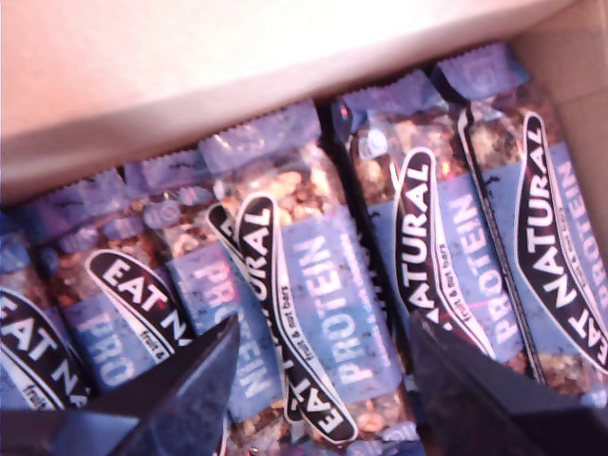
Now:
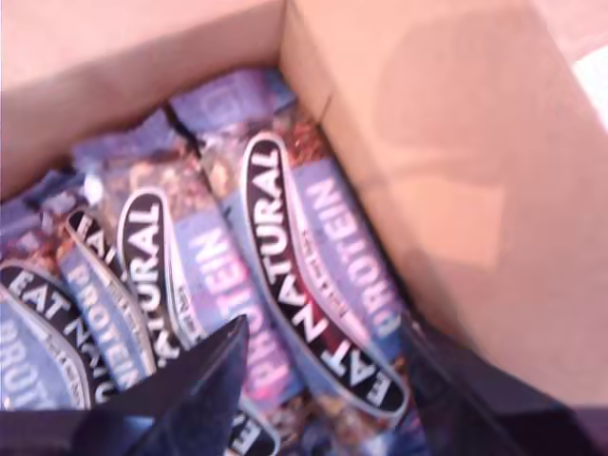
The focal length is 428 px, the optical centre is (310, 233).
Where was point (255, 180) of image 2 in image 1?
[531, 155]
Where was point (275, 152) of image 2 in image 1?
[539, 130]
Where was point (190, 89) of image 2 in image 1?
[450, 54]
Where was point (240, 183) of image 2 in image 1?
[520, 155]
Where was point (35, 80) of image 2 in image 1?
[408, 30]
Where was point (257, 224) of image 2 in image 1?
[529, 196]
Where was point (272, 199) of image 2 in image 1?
[540, 174]
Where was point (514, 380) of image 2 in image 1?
on the gripper
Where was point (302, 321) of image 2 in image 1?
[555, 288]
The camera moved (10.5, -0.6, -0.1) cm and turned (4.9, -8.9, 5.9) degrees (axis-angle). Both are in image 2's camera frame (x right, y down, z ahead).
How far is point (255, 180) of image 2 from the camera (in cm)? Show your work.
Match in image 1: (531, 155)
Lens distortion: small
Corrected for the turn = (531, 155) rotated by (-4.9, 8.9, -5.9) degrees = (610, 159)
Parallax in x = 610 - 255 = 355 px
Pixels from centre = 610 - 310 = 300 px
Depth = (focal length × move right - pixels from centre × move ahead) / parallax = (428 × 10.5 - 300 × (-0.1)) / 355 = (4494 - (-30)) / 355 = 4524 / 355 = 12.7 cm
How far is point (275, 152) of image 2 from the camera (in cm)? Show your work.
Match in image 1: (539, 130)
Lens distortion: small
Corrected for the turn = (539, 130) rotated by (-4.9, 8.9, -5.9) degrees = (616, 131)
Parallax in x = 616 - 275 = 341 px
Pixels from centre = 616 - 310 = 306 px
Depth = (focal length × move right - pixels from centre × move ahead) / parallax = (428 × 10.5 - 306 × (-0.1)) / 341 = (4494 - (-30.6)) / 341 = 4524.6 / 341 = 13.3 cm
